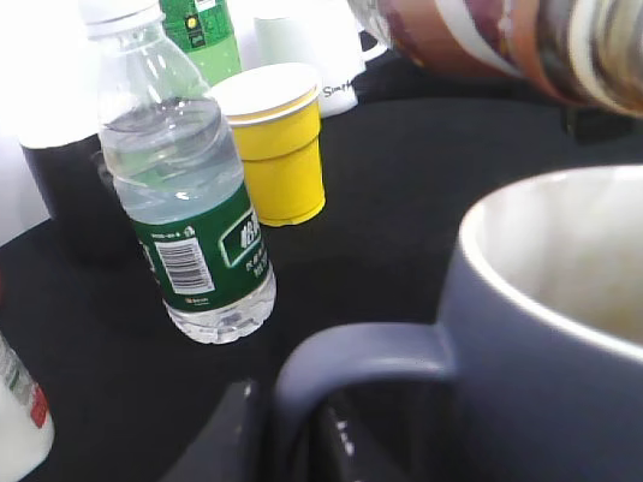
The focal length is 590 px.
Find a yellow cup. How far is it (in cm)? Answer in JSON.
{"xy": [277, 146], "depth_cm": 34.6}
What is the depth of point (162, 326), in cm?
32.3
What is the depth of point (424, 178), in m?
0.39
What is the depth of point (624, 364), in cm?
7.0
